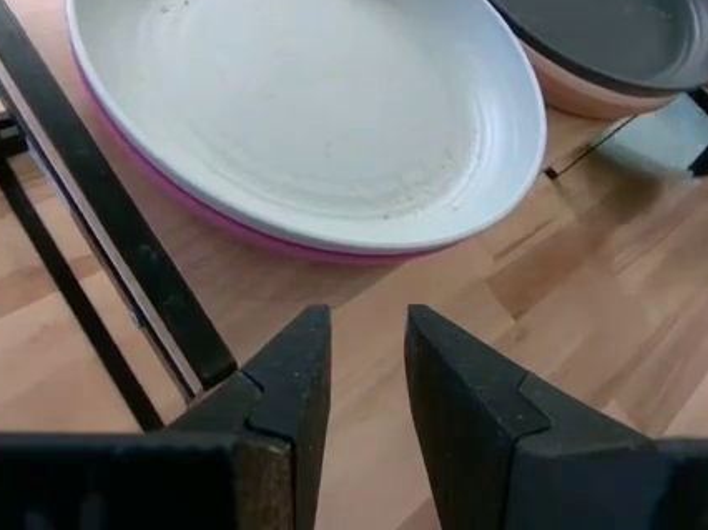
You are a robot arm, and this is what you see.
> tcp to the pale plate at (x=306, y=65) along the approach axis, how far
0.15 metres
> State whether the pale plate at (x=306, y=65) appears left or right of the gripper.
left
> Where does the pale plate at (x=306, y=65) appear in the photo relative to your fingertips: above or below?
above
